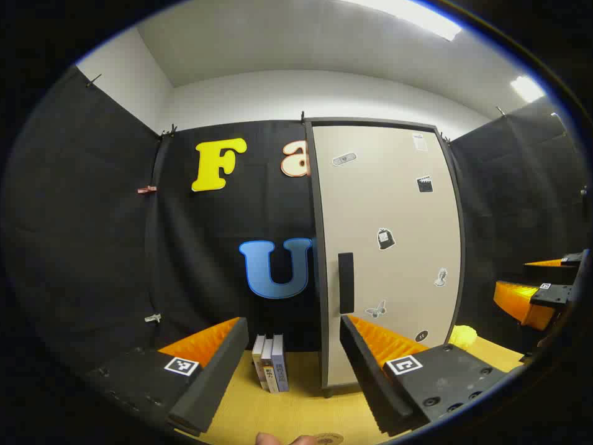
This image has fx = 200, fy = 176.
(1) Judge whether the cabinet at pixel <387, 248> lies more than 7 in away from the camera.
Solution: Yes.
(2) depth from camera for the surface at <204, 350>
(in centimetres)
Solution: 8.7 cm.
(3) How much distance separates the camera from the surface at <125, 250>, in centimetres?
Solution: 60.6 cm.
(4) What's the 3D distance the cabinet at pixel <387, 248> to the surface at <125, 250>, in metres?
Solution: 0.948 m.
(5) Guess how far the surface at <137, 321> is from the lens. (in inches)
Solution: 21.6 in.
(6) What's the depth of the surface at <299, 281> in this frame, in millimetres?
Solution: 828 mm.
